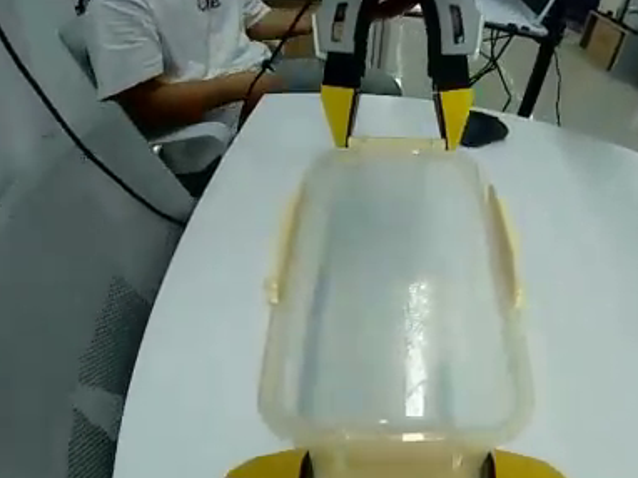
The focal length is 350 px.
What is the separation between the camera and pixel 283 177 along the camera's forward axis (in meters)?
0.42

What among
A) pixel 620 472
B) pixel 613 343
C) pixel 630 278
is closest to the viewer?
pixel 620 472

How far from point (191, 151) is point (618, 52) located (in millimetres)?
4910

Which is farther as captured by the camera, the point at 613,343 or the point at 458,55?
the point at 613,343

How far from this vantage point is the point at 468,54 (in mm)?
178

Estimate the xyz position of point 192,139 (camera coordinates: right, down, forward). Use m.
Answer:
(-0.271, -0.211, 0.691)

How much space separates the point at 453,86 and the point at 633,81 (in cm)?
515.7

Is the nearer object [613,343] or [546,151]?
[613,343]

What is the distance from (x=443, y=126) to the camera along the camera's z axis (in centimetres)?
20.3

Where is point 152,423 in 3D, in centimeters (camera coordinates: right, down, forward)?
(-14.7, 14.5, 24.2)

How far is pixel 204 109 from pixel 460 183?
2.149 feet

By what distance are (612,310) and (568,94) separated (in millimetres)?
3047

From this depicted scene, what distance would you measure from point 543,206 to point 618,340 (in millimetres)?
190

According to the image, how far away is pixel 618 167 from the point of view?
0.43 meters

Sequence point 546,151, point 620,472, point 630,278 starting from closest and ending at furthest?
point 620,472, point 630,278, point 546,151

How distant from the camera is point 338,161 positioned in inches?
8.52

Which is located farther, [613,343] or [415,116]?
[415,116]

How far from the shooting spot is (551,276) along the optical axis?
0.995 ft

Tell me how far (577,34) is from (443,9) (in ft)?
20.00

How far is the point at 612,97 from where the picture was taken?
95.84 inches

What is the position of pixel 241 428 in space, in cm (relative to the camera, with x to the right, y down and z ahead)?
(-6.6, 14.1, 23.9)

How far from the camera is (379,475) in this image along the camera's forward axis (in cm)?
9.9

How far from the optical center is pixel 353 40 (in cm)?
19.3
